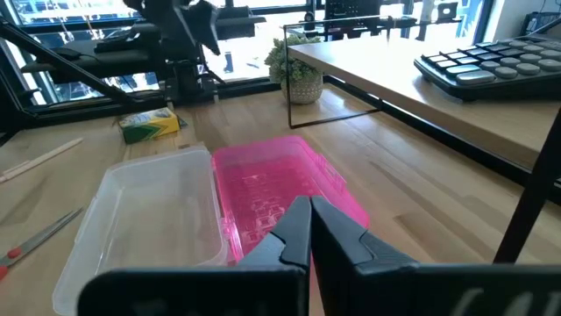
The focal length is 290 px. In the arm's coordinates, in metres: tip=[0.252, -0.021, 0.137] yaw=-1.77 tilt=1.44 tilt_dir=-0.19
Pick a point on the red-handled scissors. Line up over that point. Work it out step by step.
Red-handled scissors: at (16, 254)
Spot straight below the gripper: below the image
Error right in the image ≈ -0.295 m
Error up in the image ≈ 0.121 m
Image right, in the arm's axes = (cos(yaw), sin(yaw)) = (cos(-1.77), sin(-1.77)) = (-0.198, -0.980)
Image up, in the arm's axes = (-sin(yaw), cos(yaw)) = (0.980, -0.198)
Move = error right × image right + error up × image up = -0.295 × (-0.198, -0.980) + 0.121 × (0.980, -0.198) = (0.177, 0.265) m
Goal = tip + move = (0.252, -0.021) + (0.177, 0.265) = (0.429, 0.244) m
Length of the move = √(0.177² + 0.265²) = 0.319 m
Lined up to begin with (within 0.02 m)? 0.319 ≥ 0.02, so no
